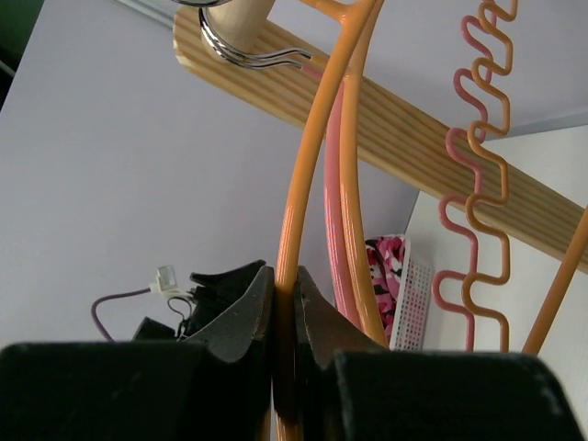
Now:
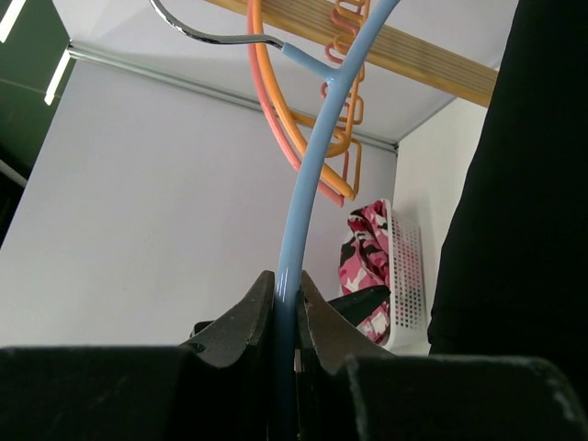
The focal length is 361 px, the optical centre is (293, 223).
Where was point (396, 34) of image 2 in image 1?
[513, 180]
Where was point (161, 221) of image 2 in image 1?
[149, 205]
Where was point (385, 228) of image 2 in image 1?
[398, 273]
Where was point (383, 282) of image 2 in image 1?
[384, 331]
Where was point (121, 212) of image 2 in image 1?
[103, 189]
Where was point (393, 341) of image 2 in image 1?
hidden
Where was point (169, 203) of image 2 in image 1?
[160, 185]
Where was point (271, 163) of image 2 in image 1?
[285, 149]
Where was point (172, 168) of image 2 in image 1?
[168, 142]
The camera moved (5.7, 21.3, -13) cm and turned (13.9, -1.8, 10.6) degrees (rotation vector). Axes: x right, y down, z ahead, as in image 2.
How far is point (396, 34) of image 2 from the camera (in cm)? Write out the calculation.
In image 1: (513, 180)
Lens distortion: small
With the camera's turn undone = (513, 180) rotated by (-13.9, 1.8, -10.6) degrees = (522, 226)
Shift in y = 226 - 34 = 192 px
Pixels from centre = 226 - 223 = 3 px
Depth = (focal length · move down - pixels from centre · move ahead) / shift = (361 · 21.3 - 3 · (-13)) / 192 = (7689.3 - (-39)) / 192 = 7728.3 / 192 = 40.3 cm
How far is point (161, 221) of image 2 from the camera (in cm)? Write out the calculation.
In image 1: (149, 205)
Lens distortion: small
With the camera's turn undone = (149, 205) rotated by (-13.9, 1.8, -10.6) degrees = (166, 319)
Shift in y = 319 - 221 = 98 px
Pixels from centre = 319 - 223 = 96 px
Depth = (focal length · move down - pixels from centre · move ahead) / shift = (361 · 21.3 - 96 · (-13)) / 98 = (7689.3 - (-1248)) / 98 = 8937.3 / 98 = 91.2 cm
